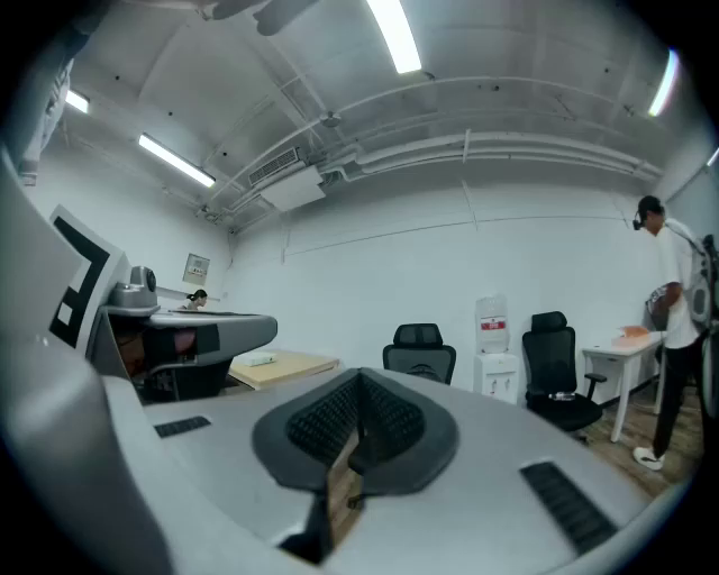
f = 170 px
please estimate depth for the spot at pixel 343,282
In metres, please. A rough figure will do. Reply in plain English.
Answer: The spot at pixel 343,282 is at a depth of 1.93 m.
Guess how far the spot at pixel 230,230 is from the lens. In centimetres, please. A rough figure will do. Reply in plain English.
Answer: The distance between the lens and the spot at pixel 230,230 is 313 cm.
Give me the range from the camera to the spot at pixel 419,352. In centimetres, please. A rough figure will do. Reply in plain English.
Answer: The camera sees the spot at pixel 419,352 at a depth of 111 cm.
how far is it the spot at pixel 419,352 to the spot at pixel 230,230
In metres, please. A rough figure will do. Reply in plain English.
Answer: The actual distance between the spot at pixel 419,352 and the spot at pixel 230,230 is close to 4.17 m.
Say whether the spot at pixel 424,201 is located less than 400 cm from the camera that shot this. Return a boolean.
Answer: True
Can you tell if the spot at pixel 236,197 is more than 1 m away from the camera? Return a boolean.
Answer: True
